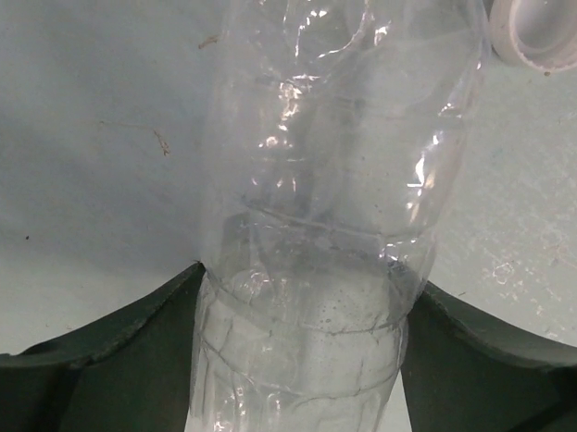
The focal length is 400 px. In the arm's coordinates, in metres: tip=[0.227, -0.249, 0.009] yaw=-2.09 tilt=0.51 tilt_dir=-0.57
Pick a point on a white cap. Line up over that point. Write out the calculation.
White cap: pixel (549, 32)
Where the gripper would land: (299, 270)
Offset right in the image ≈ 0.077 m
Offset up in the image ≈ 0.082 m
Image right, in the arm's axes = (cos(yaw), sin(yaw)) = (cos(-2.09), sin(-2.09)) = (-0.496, -0.868)
Image up, in the arm's axes = (-sin(yaw), cos(yaw)) = (0.868, -0.496)
Move = offset right × image right + offset up × image up = 0.077 × (-0.496, -0.868) + 0.082 × (0.868, -0.496) = (0.033, -0.108) m
Goal = tip + move = (0.227, -0.249) + (0.033, -0.108) = (0.260, -0.357) m
Distance to move = √(0.033² + (-0.108)²) = 0.113 m
Lined up already (within 0.02 m)? 0.113 ≥ 0.02, so no
